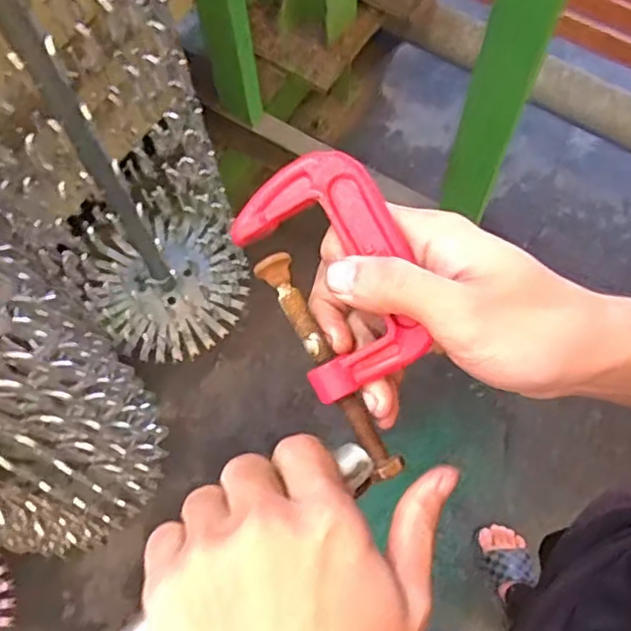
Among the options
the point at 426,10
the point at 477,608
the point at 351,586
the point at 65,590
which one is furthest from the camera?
the point at 426,10

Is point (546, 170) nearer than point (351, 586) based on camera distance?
No

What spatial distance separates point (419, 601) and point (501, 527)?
1.229 metres

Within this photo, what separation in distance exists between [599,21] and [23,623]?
5.827 ft

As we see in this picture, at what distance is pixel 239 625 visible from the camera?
19.2 cm

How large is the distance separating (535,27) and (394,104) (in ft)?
3.480

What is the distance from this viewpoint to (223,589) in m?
0.197

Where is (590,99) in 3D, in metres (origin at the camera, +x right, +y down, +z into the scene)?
(0.645, -0.499, 1.513)

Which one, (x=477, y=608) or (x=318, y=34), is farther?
(x=318, y=34)

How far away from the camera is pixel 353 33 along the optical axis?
1.598m

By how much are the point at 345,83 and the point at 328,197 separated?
1.530 metres

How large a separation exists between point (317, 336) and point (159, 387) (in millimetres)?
1270

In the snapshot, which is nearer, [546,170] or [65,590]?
[65,590]

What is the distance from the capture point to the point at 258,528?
206 millimetres

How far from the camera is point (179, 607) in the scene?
0.642 feet

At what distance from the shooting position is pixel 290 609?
0.197 metres

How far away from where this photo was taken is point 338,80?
1.678 meters

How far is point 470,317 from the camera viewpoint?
9.12 inches

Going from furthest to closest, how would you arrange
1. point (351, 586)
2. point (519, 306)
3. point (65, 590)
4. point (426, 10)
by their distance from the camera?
point (426, 10)
point (65, 590)
point (519, 306)
point (351, 586)

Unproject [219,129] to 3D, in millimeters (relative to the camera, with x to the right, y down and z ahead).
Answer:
(-199, -387, 1401)

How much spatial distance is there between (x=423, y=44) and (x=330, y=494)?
66.07 inches

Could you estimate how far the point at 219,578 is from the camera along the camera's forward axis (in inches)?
7.81

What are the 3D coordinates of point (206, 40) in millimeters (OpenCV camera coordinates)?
(-188, -478, 1181)
